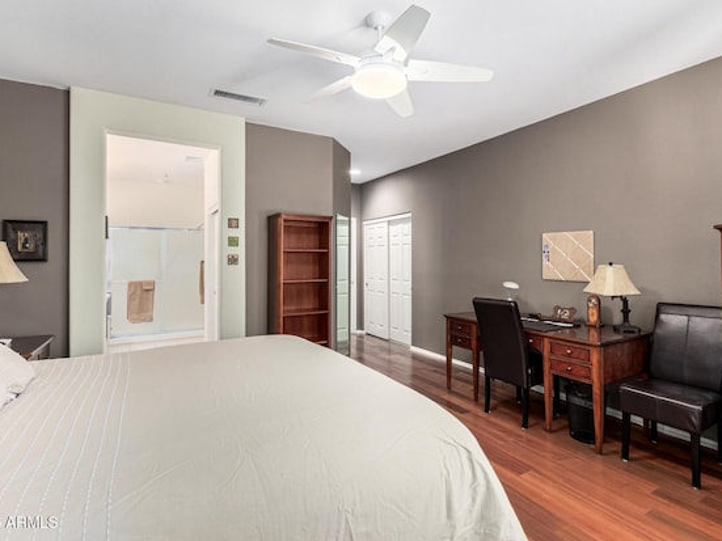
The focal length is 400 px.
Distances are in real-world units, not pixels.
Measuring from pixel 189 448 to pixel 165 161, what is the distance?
5.04 meters

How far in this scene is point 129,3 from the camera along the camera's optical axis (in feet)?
7.16

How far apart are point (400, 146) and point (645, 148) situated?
2.52m

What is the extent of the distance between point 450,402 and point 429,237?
7.90 feet

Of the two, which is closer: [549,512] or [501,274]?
[549,512]

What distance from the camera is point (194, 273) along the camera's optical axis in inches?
273

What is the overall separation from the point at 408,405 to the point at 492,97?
2.78 metres

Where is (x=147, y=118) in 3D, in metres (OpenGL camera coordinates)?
(-1.85, 1.32, -3.57)

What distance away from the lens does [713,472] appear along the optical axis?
230 cm

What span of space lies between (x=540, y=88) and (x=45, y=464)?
3.56 metres

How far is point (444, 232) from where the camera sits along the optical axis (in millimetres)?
5085

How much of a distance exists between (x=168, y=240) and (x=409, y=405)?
6.30m

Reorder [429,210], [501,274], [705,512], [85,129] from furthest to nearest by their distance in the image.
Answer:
[429,210] → [501,274] → [85,129] → [705,512]

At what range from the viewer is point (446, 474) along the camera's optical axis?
3.83 feet

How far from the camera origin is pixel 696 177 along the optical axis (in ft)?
8.79

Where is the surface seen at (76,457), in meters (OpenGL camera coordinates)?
(-0.77, -0.51, -1.13)

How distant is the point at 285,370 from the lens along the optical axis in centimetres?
201

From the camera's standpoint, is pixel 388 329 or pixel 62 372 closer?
pixel 62 372

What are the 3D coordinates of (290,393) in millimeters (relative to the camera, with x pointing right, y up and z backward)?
(-283, -500, -1638)

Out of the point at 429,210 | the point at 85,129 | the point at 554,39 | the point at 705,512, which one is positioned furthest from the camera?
the point at 429,210

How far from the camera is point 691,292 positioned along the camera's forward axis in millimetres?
2715

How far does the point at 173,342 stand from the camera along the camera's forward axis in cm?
650

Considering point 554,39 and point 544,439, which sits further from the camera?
point 544,439
